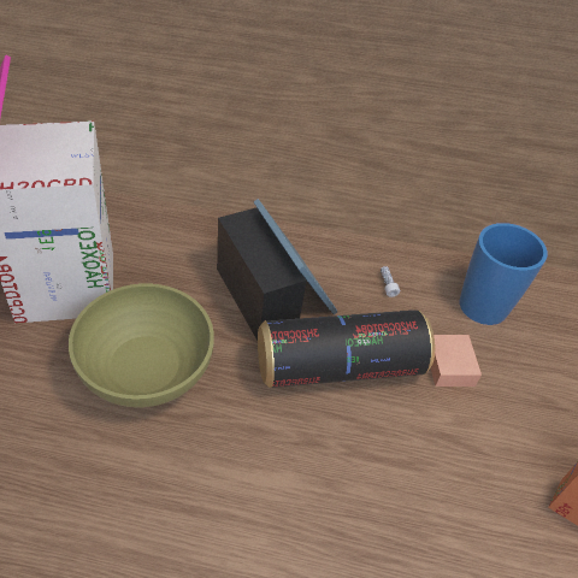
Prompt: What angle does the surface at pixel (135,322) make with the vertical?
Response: 53°.

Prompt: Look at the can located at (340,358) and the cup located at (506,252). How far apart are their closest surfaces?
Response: 6 centimetres.

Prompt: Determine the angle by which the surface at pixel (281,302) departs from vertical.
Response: 0°.

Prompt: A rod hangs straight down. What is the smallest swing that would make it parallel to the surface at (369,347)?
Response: 52°.

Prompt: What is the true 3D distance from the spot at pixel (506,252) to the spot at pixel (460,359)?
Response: 11 centimetres.

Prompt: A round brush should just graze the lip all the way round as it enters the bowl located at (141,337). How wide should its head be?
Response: 11 centimetres.

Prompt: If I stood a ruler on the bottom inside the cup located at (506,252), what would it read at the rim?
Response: 7 centimetres.

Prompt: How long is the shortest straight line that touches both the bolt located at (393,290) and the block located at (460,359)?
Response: 6 centimetres.

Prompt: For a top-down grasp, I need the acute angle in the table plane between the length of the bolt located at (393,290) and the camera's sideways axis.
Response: 79°.

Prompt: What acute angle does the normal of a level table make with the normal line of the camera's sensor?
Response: 42°.

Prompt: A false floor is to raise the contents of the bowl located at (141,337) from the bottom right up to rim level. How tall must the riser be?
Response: 4 centimetres.

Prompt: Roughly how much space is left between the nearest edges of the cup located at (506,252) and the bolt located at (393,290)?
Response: 5 centimetres.

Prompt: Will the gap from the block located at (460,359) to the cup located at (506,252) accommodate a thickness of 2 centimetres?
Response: Yes.

